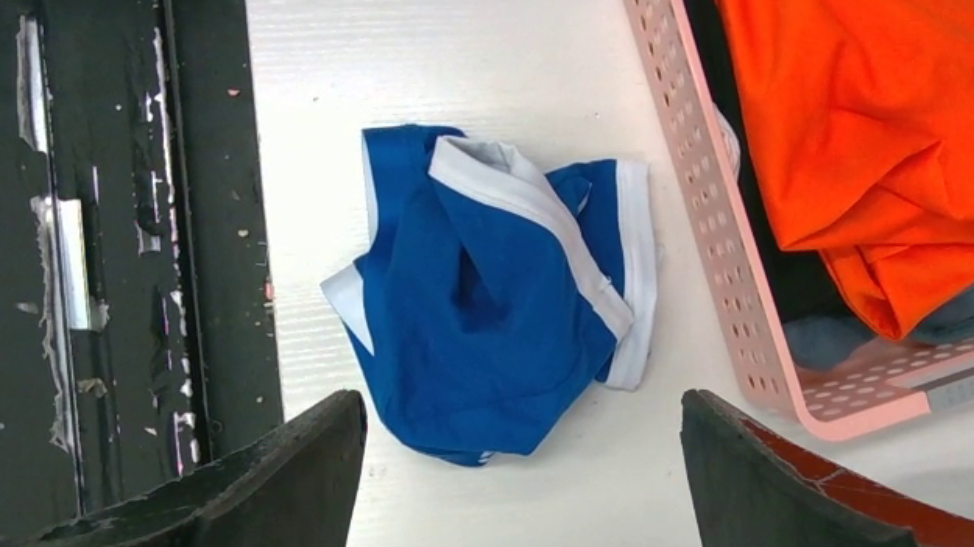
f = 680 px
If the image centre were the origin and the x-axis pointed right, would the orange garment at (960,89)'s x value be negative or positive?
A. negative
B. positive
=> B. positive
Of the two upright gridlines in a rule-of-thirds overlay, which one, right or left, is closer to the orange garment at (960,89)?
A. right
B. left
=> A. right
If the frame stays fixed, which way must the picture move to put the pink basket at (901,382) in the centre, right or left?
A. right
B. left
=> B. left
